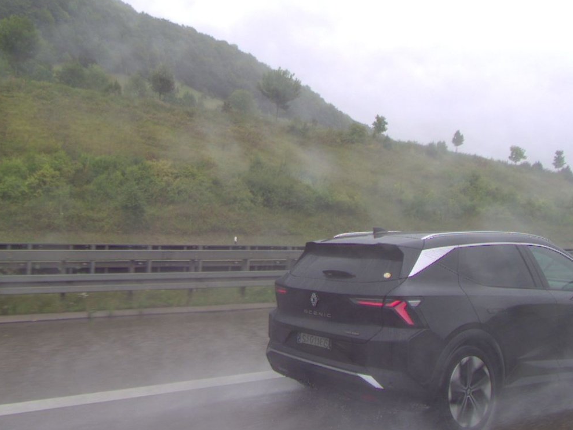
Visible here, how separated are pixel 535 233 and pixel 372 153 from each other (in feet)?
67.5

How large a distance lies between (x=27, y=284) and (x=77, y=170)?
1167 inches

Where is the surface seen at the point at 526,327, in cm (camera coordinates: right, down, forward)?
(190, 87, 489)

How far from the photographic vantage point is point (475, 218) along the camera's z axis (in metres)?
60.1

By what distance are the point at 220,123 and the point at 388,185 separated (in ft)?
63.1

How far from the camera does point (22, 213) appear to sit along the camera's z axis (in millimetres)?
30799

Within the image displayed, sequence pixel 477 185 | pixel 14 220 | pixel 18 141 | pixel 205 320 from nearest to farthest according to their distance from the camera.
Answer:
pixel 205 320 → pixel 14 220 → pixel 18 141 → pixel 477 185

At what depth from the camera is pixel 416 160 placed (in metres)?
79.5

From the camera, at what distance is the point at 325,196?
47.8 metres

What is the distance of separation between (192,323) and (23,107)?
51.2 m

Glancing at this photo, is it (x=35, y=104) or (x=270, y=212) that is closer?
(x=270, y=212)

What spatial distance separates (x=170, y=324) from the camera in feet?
10.9

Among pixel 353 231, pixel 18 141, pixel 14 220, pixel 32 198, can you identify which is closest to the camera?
pixel 14 220

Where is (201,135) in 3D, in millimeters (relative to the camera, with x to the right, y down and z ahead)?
(-8630, -7734, 57313)

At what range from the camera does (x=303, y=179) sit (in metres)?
47.8

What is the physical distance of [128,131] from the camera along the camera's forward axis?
5105 centimetres

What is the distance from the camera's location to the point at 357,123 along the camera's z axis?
8004 cm

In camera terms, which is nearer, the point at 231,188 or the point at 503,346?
the point at 503,346

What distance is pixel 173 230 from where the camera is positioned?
118 ft

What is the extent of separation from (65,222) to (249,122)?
1533 inches

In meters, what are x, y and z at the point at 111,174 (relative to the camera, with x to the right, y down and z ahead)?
(-11.96, -2.69, 37.83)

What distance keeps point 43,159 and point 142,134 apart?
653 inches

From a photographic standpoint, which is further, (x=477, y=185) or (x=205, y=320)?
(x=477, y=185)
